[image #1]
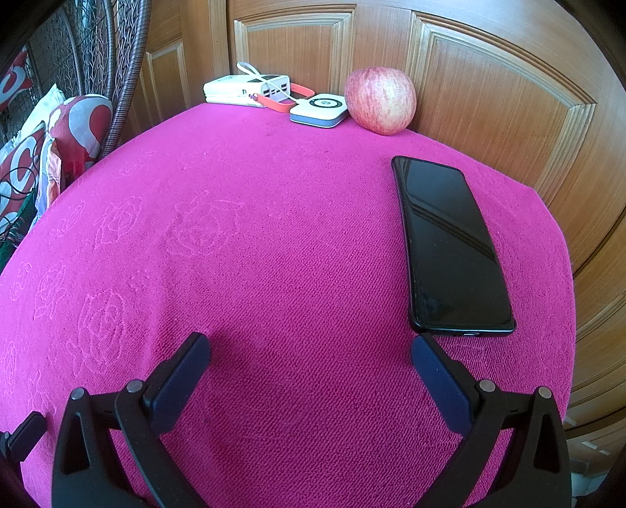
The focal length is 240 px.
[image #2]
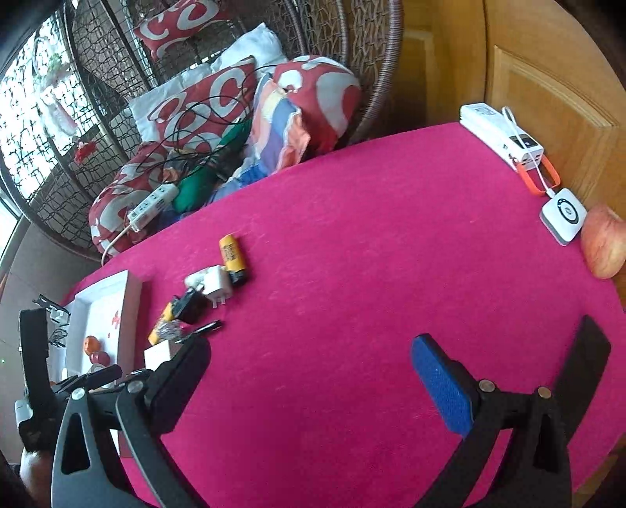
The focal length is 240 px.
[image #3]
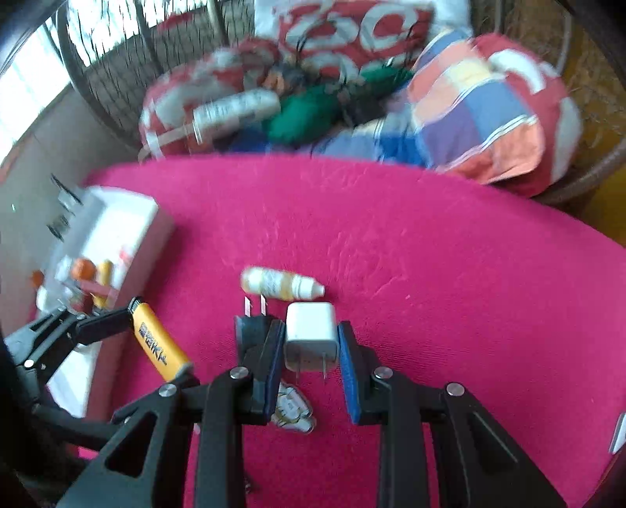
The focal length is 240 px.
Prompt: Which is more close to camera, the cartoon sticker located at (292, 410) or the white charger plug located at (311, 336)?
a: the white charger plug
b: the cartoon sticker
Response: a: the white charger plug

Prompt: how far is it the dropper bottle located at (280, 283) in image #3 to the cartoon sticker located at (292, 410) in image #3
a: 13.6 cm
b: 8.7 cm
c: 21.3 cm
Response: b: 8.7 cm

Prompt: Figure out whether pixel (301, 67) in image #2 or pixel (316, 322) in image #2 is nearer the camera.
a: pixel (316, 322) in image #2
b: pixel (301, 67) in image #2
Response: a: pixel (316, 322) in image #2

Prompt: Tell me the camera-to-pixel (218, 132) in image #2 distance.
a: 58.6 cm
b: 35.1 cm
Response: a: 58.6 cm

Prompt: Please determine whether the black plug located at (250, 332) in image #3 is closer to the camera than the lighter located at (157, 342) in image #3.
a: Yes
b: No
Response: b: No

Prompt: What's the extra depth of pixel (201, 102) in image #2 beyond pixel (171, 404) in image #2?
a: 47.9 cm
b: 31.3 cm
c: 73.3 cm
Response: a: 47.9 cm

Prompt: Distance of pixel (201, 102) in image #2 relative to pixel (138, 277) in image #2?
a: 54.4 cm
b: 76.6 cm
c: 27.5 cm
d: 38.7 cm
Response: a: 54.4 cm

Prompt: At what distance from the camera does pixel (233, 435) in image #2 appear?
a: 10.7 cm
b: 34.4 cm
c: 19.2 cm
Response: c: 19.2 cm

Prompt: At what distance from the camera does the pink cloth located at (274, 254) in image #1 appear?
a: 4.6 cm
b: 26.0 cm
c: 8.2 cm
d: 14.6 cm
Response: d: 14.6 cm

